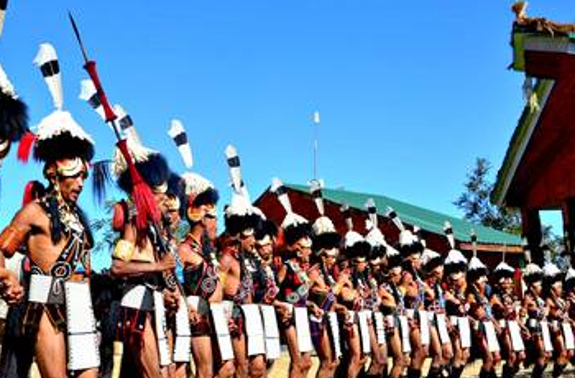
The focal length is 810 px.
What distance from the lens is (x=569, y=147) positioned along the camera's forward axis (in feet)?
65.7

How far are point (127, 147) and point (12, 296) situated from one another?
6.34ft

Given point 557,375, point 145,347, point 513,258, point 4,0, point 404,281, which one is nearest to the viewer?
point 4,0

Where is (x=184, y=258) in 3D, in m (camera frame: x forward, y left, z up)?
(6.85, 0.88, -0.60)

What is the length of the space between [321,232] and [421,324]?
218cm

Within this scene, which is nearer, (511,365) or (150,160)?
(150,160)

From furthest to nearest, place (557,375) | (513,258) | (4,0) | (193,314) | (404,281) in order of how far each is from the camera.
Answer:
(513,258)
(557,375)
(404,281)
(193,314)
(4,0)

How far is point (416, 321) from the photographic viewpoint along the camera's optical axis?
1099cm

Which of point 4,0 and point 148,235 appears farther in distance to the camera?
point 148,235

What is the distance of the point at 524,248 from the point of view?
19088 mm

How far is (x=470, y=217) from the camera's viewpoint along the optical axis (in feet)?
181

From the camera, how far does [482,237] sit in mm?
25982

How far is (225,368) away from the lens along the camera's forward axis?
6.97 meters

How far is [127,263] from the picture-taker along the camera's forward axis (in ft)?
18.0

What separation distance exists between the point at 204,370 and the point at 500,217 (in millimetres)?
49043

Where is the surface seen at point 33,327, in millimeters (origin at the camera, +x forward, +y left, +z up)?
(4700, 1512, -830)

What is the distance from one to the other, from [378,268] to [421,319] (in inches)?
34.6

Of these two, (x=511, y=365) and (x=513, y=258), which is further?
(x=513, y=258)

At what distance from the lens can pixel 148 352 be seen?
5.63 m

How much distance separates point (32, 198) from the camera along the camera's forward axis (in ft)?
16.4

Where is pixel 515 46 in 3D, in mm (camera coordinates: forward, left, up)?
(15595, -4228, 2658)

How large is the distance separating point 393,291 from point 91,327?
661cm

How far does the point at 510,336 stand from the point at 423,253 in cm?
190
